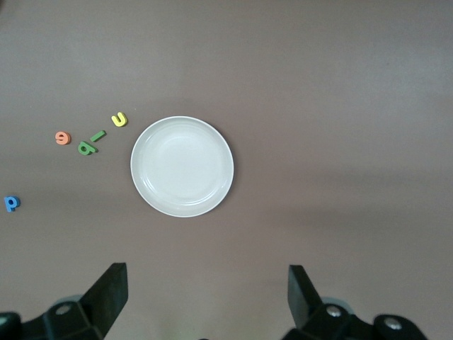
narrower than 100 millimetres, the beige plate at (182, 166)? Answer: No.
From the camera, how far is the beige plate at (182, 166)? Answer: Roughly 0.545 metres from the viewpoint.
